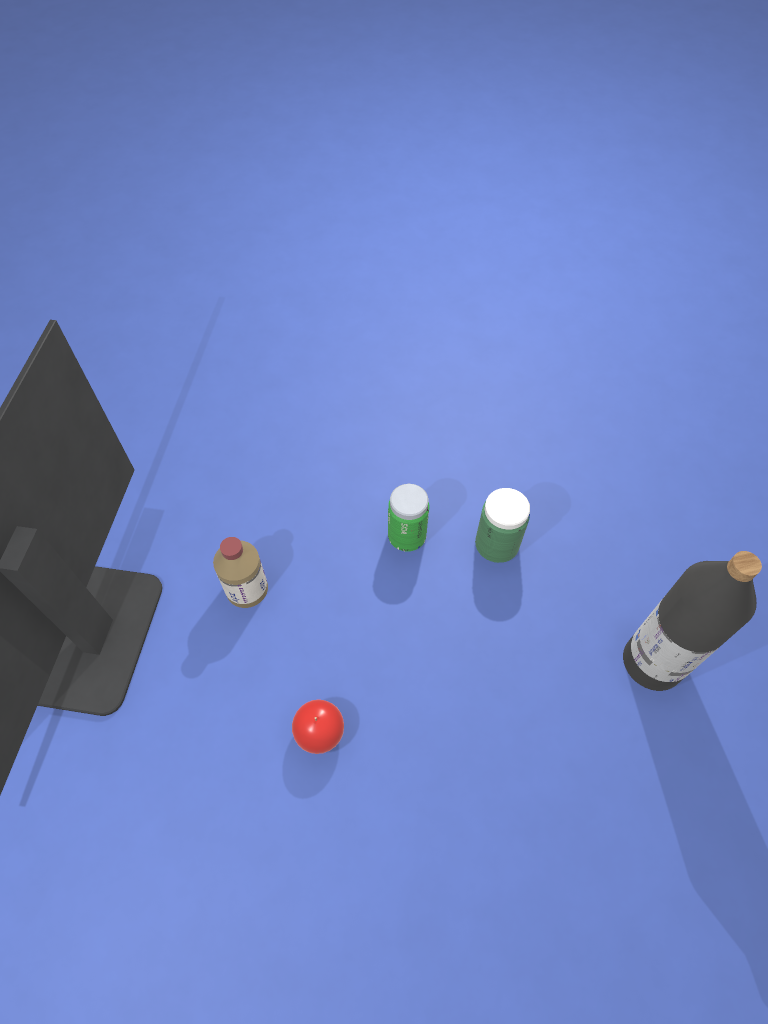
Question: How far does the monitor at pixel (75, 512) lie from the point of view of this shot? In centimetres, please. A rough figure will do. Just the number.
Answer: 95

Question: Need to know the nearer one: the bottle at pixel (693, 621) or the jar at pixel (502, 525).
Answer: bottle

Question: How far is the spot at pixel (119, 627) from me, looking through this camera? In centimetres, please. A rough figure will do. Just the number.
Answer: 104

Question: Does the spot at pixel (687, 570) or the spot at pixel (373, 614) sit farther from the camera?
Answer: spot at pixel (373, 614)

Question: How far is the bottle at pixel (693, 621) from the monitor at pixel (75, 512)? In centimetres, please. A rough figure will do. Just the number.
Answer: 80

Question: In the actual world, the spot at pixel (687, 570) is how far from the jar at pixel (502, 525)? In centimetres, please. A rough figure will do. Just the number.
Answer: 26

Question: Depth estimate for the spot at pixel (131, 432), please. In centimetres, please. A rough figure will do. Just the number.
Answer: 125

Question: What's the camera depth reading for the spot at pixel (361, 665)? In centimetres, please. A rough figure will do. Just the number.
Answer: 102

